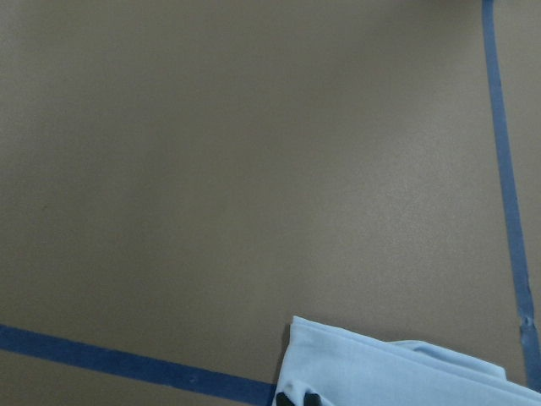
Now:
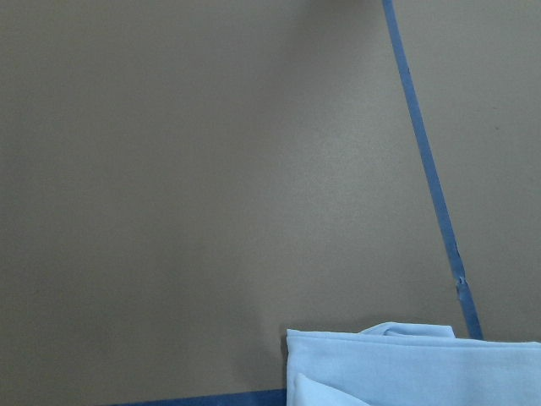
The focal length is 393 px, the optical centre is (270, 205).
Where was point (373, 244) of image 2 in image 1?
[420, 250]
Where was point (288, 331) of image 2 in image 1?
[294, 318]
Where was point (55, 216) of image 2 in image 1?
[88, 142]
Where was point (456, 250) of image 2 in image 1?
[527, 284]
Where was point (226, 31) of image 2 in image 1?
[306, 16]
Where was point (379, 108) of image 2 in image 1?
[458, 114]
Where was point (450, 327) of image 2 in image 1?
[502, 369]
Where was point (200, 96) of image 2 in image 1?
[264, 66]
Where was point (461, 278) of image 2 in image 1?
[529, 319]
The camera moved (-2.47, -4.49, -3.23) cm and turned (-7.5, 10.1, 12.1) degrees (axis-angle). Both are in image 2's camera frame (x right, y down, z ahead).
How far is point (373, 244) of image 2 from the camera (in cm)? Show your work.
Match in image 1: (420, 250)
Lens distortion: small
Corrected for the turn = (420, 250) rotated by (7.5, -10.1, -12.1) degrees = (346, 174)
Parallax in y = 174 − 244 = -70 px
Pixels from centre = 174 − 205 = -31 px
Depth = (focal length × move down − pixels from centre × move ahead) / parallax = (393 × (-4.49) − (-31) × (-3.23)) / (-70) = (-1764.57 − 100.13) / (-70) = -1864.7 / (-70) = 26.6 cm
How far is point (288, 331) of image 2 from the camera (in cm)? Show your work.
Match in image 1: (294, 318)
Lens distortion: small
Corrected for the turn = (294, 318) rotated by (7.5, -10.1, -12.1) degrees = (242, 264)
Parallax in y = 264 − 331 = -67 px
Pixels from centre = 264 − 205 = 59 px
Depth = (focal length × move down − pixels from centre × move ahead) / parallax = (393 × (-4.49) − 59 × (-3.23)) / (-67) = (-1764.57 − (-190.57)) / (-67) = -1574 / (-67) = 23.5 cm
